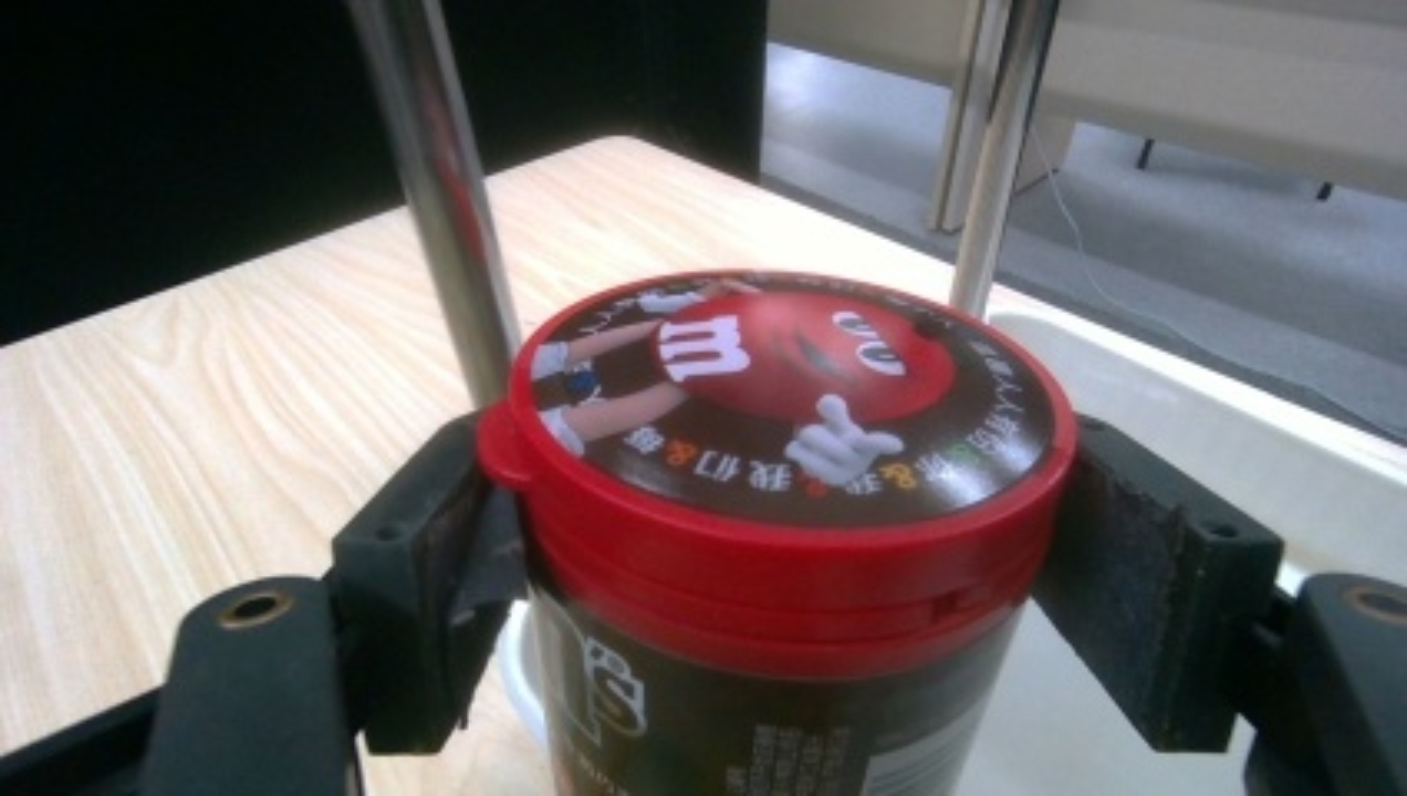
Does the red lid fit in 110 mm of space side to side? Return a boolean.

true

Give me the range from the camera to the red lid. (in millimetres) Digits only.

74

